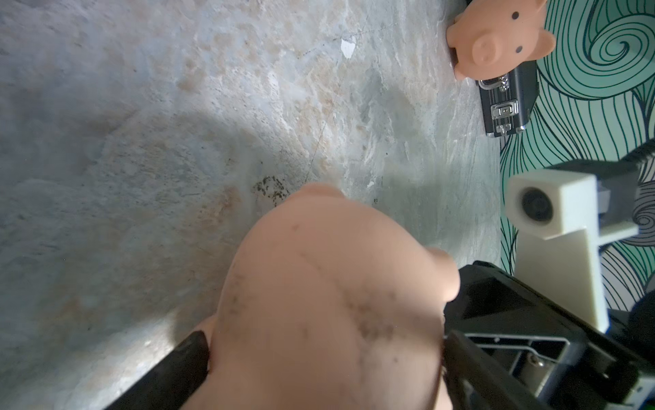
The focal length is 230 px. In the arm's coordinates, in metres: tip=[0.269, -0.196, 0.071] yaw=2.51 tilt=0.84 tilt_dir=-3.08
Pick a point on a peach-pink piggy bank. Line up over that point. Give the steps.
Peach-pink piggy bank: at (496, 35)
Spot straight below the gripper: (323, 339)
Gap right in the image ≈ 0.293 m
Gap up in the image ≈ 0.262 m
Image right, in the arm's axes = (cos(yaw), sin(yaw)) = (cos(2.51), sin(2.51)) = (-0.807, 0.590)
Image up, in the arm's axes = (-sin(yaw), cos(yaw)) = (-0.590, -0.807)
Move = gap right * image right + gap up * image up = 0.293 * (-0.807, 0.590) + 0.262 * (-0.590, -0.807) = (-0.391, -0.039) m
Target = tip + move = (0.269, -0.196) + (-0.391, -0.039) = (-0.122, -0.235) m
Distance to move = sqrt((-0.391)^2 + (-0.039)^2) = 0.393 m
Lined up before moving (within 0.02 m)? 0.393 >= 0.02, so no
